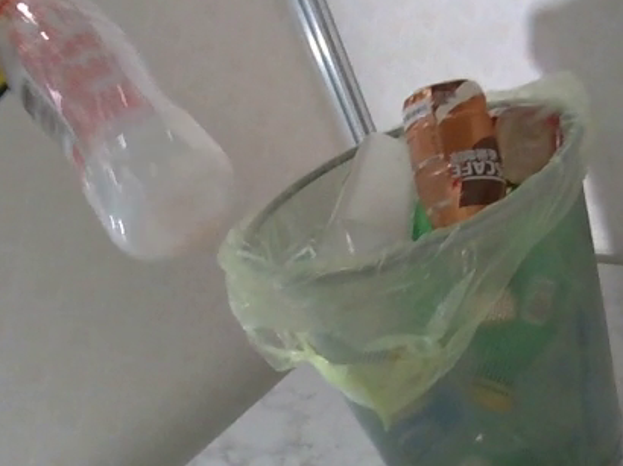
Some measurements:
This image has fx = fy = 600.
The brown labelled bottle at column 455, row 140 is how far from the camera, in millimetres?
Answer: 398 mm.
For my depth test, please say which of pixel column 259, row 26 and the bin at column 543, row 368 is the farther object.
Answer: Pixel column 259, row 26.
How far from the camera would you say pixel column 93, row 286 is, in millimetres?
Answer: 716 mm.
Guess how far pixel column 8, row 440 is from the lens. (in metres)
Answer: 0.663 m.
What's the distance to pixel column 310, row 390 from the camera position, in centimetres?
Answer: 75.2 cm.
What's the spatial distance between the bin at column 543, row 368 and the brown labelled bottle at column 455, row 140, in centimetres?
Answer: 16.3 cm.
